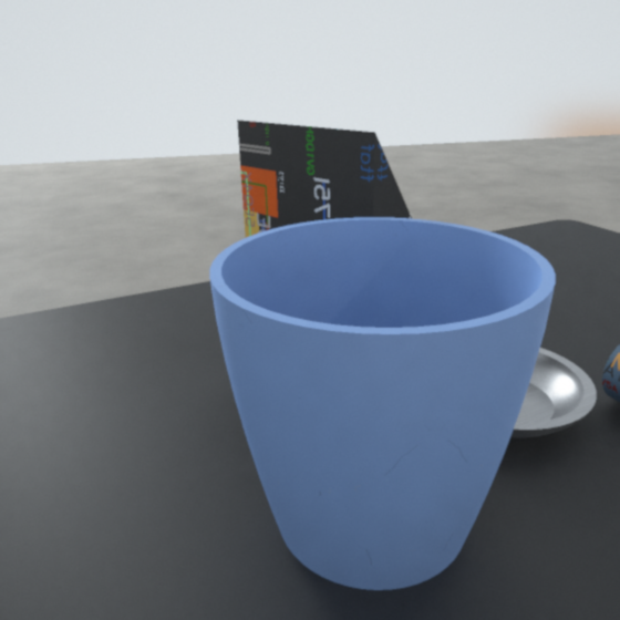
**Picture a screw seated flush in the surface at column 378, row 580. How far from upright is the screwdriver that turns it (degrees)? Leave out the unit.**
76

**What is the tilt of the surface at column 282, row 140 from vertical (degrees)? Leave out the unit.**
0

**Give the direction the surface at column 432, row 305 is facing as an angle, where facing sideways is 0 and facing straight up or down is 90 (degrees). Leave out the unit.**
8

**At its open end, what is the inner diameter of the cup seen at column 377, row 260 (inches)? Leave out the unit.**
3.5

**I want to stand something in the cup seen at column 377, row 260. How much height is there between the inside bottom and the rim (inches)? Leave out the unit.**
3.6

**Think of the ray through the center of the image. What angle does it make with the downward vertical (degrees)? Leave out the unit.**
66

